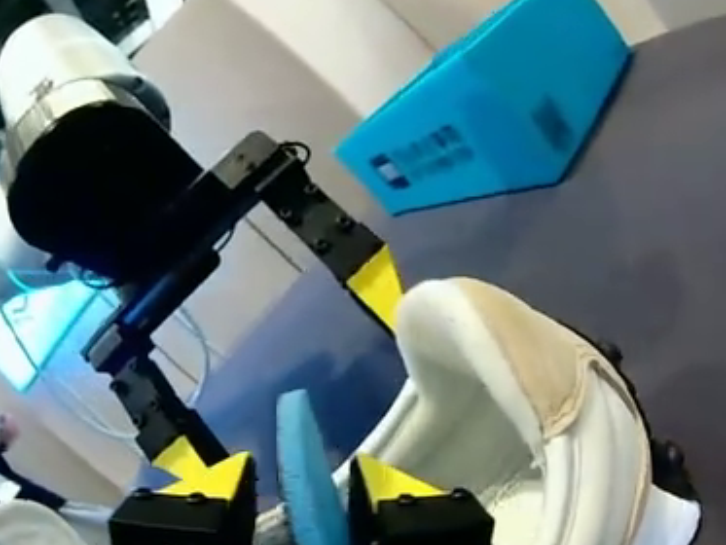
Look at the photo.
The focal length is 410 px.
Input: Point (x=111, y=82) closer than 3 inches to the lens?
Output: no
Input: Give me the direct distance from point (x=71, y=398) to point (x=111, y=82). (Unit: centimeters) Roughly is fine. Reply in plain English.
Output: distance from point (x=71, y=398) to point (x=111, y=82) is roughly 188 centimeters
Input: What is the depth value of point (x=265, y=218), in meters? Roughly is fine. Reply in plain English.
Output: From where the picture was taken, point (x=265, y=218) is about 1.82 meters away.
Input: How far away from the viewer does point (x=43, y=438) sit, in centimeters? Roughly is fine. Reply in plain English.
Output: Looking through the camera, point (x=43, y=438) is about 145 centimeters away.
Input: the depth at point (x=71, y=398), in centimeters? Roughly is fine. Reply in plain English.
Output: Measured from the camera, point (x=71, y=398) is 146 centimeters away.
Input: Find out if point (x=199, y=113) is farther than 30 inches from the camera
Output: yes
